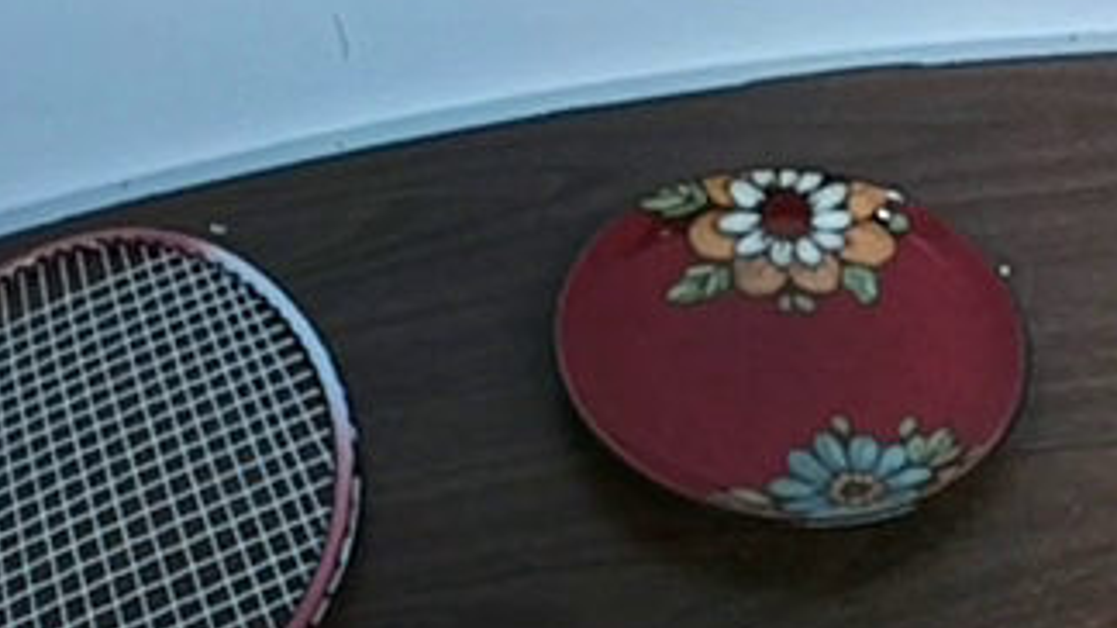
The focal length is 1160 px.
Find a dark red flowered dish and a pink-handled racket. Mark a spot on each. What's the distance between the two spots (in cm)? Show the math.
Dark red flowered dish: at (791, 343), depth ≈ 39.2 cm
Pink-handled racket: at (101, 481), depth ≈ 35.6 cm
Offset across the image ≈ 23.7 cm
Depth offset = 39.2 − 35.6 = 3.6 cm
Straight-line distance = √(offset across the image² + depth offset²) = √(23.7² + 3.6²) = 24.0 cm
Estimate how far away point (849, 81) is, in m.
0.491
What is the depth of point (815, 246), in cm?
41.5
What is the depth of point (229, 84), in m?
0.451
